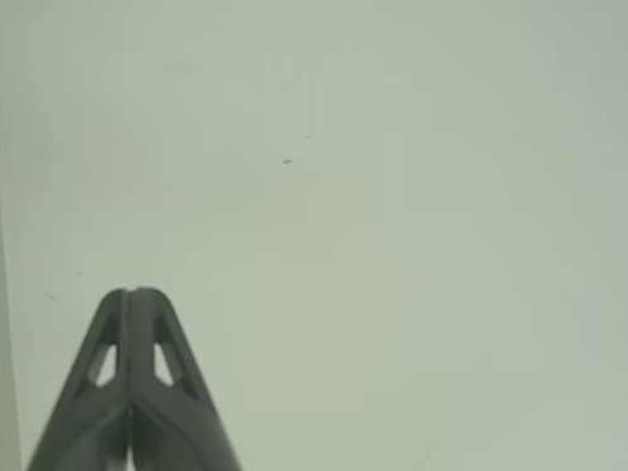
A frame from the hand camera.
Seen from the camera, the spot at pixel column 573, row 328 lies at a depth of 70.9 centimeters.
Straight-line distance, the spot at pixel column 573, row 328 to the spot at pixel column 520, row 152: 20.5 centimeters.
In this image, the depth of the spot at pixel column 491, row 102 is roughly 59.5 centimeters.
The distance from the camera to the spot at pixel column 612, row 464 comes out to 79.8 centimeters.
